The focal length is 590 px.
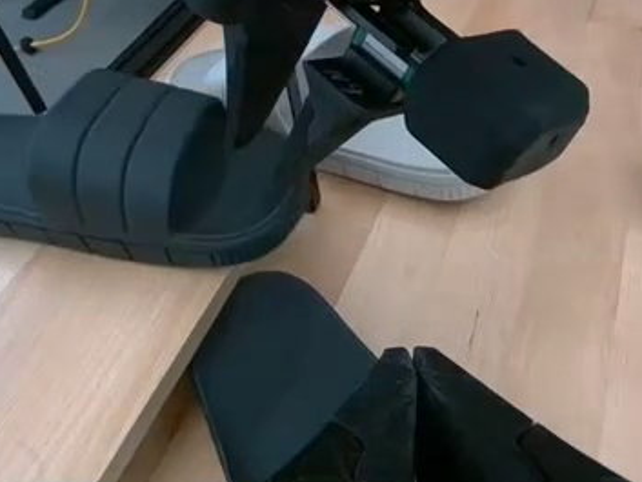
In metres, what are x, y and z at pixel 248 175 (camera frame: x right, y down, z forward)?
(-0.036, -0.032, 0.299)

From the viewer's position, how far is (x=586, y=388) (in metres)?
0.263

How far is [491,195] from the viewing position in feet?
1.190

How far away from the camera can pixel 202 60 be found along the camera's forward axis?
0.463 metres

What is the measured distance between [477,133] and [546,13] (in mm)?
398

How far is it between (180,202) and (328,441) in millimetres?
227

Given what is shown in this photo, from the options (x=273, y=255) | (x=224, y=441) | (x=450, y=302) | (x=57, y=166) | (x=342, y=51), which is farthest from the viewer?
(x=273, y=255)

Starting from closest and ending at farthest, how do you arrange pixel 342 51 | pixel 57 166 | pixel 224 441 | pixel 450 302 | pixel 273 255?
1. pixel 342 51
2. pixel 224 441
3. pixel 57 166
4. pixel 450 302
5. pixel 273 255

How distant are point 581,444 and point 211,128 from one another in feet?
0.739

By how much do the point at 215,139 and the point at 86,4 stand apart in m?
3.093

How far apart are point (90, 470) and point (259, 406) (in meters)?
0.071

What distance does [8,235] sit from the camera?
327mm

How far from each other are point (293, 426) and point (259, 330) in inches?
2.25

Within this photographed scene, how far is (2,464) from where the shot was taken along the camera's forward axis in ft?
0.761

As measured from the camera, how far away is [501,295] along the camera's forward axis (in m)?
0.308

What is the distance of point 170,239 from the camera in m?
0.280

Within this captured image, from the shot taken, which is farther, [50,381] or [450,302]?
[450,302]

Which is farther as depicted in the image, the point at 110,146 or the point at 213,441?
the point at 110,146

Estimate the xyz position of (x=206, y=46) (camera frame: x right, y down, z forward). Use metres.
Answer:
(-0.101, -0.172, 0.537)

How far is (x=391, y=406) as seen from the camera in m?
0.078

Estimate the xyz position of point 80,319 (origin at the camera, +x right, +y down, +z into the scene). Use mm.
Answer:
(-114, 37, 281)

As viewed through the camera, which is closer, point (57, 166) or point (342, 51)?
point (342, 51)

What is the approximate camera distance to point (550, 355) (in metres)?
0.279
